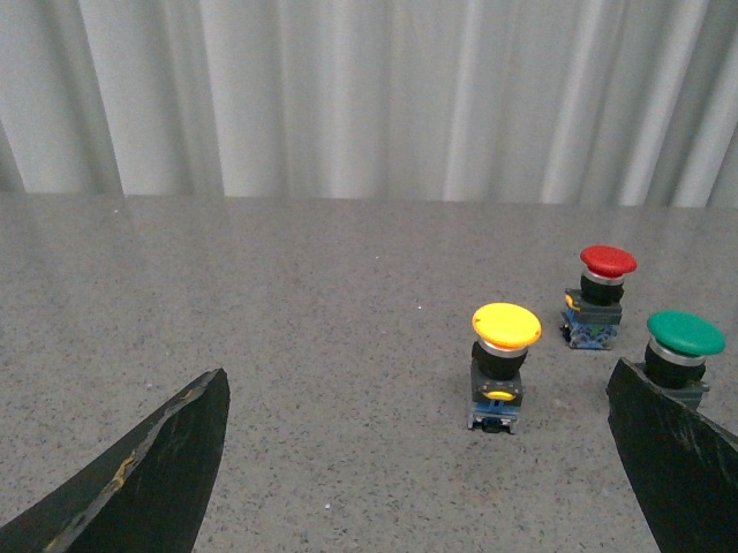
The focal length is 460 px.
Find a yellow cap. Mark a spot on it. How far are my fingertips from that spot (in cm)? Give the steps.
Where the fingertips would meet: pixel (409, 380), depth ≈ 10.2 cm
Yellow cap: pixel (505, 325), depth ≈ 26.3 cm
Ahead = object depth − fingertip depth = 26.3 − 10.2 = 16.1 cm
Right of the fingertips ≈ 6.9 cm
Down from the fingertips ≈ 0.3 cm
Straight-line distance = √(ahead² + right² + down²) = √(16.1² + 6.9² + 0.3²) = 17.5 cm
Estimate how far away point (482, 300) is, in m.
0.427
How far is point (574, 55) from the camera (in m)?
0.580
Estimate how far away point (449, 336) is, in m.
0.377
